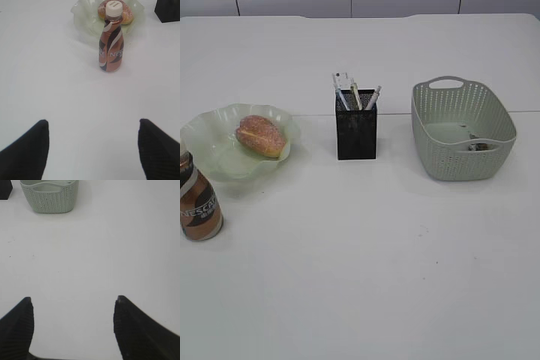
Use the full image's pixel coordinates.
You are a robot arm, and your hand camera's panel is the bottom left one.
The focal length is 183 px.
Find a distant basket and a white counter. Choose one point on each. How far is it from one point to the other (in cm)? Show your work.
Distant basket: at (50, 195), depth ≈ 47.2 cm
White counter: at (104, 254), depth ≈ 43.0 cm
Difference in the image plane ≈ 20.2 cm
Depth difference = 47.2 - 43.0 = 4.2 cm
Distance = √(difference in the image plane² + depth difference²) = √(20.2² + 4.2²) = 20.6 cm
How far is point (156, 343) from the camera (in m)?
0.069
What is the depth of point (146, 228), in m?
0.478
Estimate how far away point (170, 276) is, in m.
0.386
